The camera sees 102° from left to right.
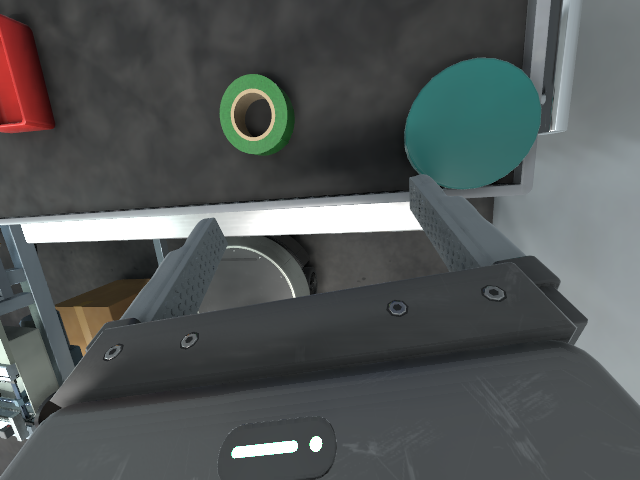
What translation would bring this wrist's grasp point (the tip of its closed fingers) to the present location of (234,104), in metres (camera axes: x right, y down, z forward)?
(-0.068, -0.099, 0.070)

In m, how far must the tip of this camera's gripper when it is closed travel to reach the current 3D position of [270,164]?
0.117

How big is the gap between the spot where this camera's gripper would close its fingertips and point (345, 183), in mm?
94

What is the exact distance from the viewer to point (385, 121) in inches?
8.50

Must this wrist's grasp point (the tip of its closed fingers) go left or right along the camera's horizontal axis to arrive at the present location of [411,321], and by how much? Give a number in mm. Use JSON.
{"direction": "right", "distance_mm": 24}

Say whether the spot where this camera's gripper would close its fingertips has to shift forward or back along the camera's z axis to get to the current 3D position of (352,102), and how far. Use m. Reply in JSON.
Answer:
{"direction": "forward", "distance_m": 0.066}

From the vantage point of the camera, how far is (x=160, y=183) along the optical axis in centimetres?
27.9

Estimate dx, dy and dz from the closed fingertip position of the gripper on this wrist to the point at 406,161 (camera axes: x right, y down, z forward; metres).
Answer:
(0.077, -0.050, 0.068)

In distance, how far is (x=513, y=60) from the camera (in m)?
0.188

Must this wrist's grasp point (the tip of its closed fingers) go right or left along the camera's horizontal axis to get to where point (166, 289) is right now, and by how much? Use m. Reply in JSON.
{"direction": "left", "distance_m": 0.057}

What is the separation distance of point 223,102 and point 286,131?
0.060 m

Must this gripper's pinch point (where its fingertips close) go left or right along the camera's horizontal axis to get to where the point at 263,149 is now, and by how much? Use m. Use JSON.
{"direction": "left", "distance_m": 0.044}

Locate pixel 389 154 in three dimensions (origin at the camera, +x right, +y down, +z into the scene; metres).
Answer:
(0.059, -0.072, 0.221)

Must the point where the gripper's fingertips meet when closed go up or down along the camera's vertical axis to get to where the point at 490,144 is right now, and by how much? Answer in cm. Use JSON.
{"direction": "up", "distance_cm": 4.6}

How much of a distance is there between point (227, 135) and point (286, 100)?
6.0cm

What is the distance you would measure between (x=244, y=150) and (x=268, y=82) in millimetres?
58

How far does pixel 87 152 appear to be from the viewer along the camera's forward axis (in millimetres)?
291

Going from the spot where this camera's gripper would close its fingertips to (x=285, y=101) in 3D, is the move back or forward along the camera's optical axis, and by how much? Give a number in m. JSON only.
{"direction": "forward", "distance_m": 0.060}

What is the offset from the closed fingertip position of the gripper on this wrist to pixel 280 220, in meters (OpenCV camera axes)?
(-0.040, -0.006, 0.140)

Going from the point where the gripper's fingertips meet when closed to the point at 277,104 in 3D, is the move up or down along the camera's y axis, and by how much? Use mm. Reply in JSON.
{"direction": "up", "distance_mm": 95}
